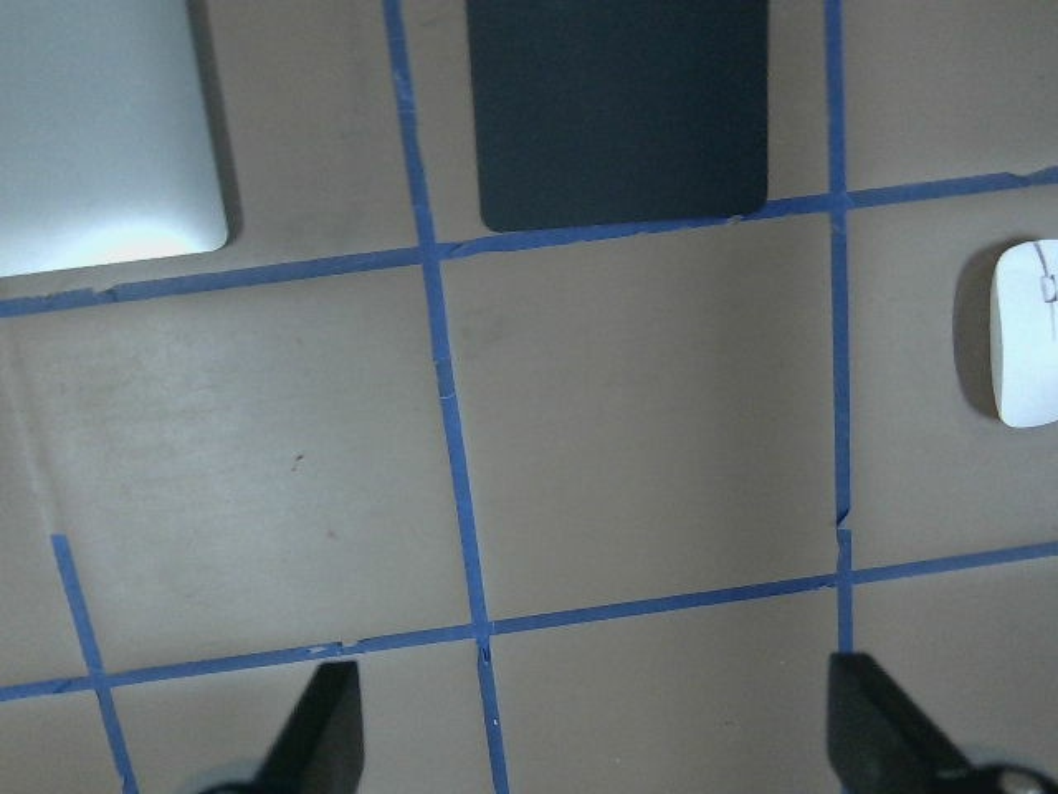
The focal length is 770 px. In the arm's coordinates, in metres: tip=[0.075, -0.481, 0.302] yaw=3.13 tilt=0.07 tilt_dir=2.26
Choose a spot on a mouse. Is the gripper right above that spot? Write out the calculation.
Mouse: at (1027, 268)
Spot straight below the gripper: (530, 409)
Offset right in the picture: about 0.288 m
Offset up in the picture: about 0.078 m
Picture right, in the arm's axes = (cos(yaw), sin(yaw)) = (cos(3.13), sin(3.13)) = (-1.000, 0.012)
Picture up, in the arm's axes = (-sin(yaw), cos(yaw)) = (-0.012, -1.000)
Move = offset right * picture right + offset up * picture up = 0.288 * (-1.000, 0.012) + 0.078 * (-0.012, -1.000) = (-0.289, -0.075) m
Target = tip + move = (0.075, -0.481) + (-0.289, -0.075) = (-0.214, -0.556) m
Length of the move = sqrt((-0.289)^2 + (-0.075)^2) = 0.299 m
Lined up (within 0.02 m)? 0.299 >= 0.02, so no
